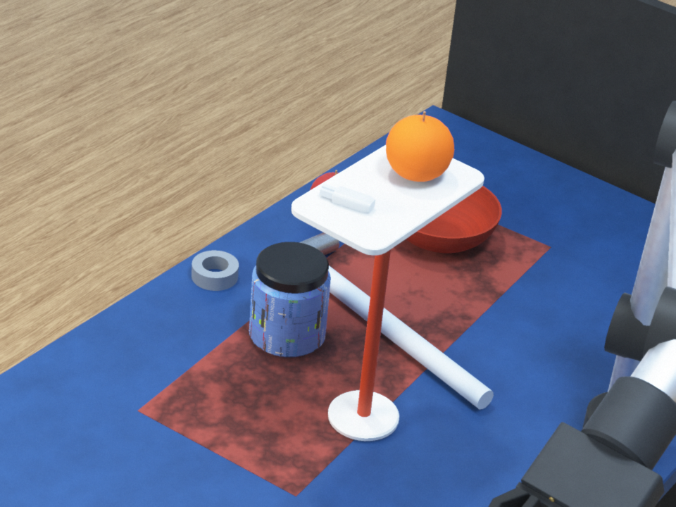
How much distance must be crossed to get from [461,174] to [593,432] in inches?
14.74

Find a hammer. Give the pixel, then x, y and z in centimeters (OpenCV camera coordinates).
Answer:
(403, 333), at (7.5, 9.1, 176.4)

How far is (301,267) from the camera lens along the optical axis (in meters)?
1.712

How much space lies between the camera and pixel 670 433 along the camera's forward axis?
4.105 feet

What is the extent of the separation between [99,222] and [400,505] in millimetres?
1975

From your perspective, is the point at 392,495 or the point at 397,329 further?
the point at 397,329

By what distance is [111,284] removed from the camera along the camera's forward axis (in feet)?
10.657

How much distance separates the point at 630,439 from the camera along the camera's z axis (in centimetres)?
123.3

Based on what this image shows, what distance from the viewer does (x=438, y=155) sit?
1.484 m

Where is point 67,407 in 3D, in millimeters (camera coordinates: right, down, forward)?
(-290, 165, 1653)

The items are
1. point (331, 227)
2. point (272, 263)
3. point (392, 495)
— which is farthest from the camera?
point (272, 263)

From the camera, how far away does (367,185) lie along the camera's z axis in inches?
59.33

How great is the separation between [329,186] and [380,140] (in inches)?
26.91

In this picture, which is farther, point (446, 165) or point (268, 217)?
point (268, 217)

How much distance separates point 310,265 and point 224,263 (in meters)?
0.185

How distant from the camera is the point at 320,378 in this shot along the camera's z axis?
5.658ft

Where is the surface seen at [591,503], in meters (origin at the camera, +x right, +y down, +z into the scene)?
(0.202, 0.199, 1.224)

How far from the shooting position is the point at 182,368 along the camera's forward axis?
1720 mm
